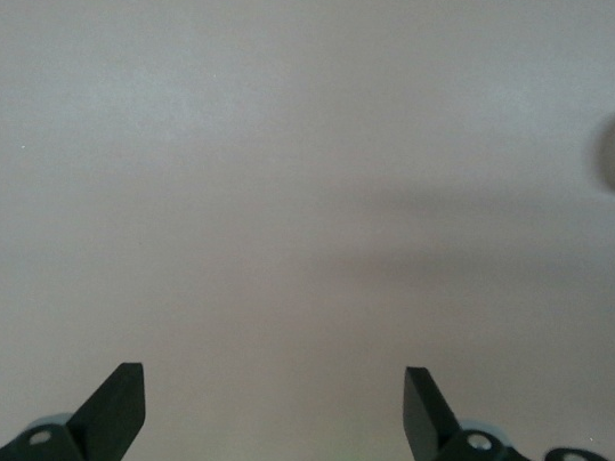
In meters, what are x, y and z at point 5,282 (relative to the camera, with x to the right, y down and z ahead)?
(-0.443, 0.076, 0.639)

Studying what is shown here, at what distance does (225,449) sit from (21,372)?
1.095ft

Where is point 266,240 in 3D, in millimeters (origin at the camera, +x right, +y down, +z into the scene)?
(-59, 14, 631)

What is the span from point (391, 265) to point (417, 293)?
0.058 m

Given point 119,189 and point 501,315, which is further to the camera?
point 501,315

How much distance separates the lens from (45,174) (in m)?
0.611

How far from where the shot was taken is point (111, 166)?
23.99 inches

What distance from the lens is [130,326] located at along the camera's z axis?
0.654 meters

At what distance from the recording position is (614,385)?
677mm

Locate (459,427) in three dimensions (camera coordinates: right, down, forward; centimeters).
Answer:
(4.1, 5.3, 11.9)

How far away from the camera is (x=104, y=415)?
0.120 metres

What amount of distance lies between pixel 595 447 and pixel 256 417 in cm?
53.3

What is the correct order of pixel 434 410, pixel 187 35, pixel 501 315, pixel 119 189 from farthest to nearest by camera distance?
pixel 501 315, pixel 119 189, pixel 187 35, pixel 434 410

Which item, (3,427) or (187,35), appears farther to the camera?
(3,427)

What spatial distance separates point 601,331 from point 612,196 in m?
0.202

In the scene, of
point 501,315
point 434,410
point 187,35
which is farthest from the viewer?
point 501,315

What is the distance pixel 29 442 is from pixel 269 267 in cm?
53.7

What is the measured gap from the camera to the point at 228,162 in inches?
24.01

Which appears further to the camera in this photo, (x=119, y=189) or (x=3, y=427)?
(x=3, y=427)

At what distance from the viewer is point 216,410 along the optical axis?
2.234ft

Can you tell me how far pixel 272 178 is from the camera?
615mm

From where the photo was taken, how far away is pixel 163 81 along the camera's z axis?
58.9 cm

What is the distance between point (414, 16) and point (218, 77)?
0.891 feet
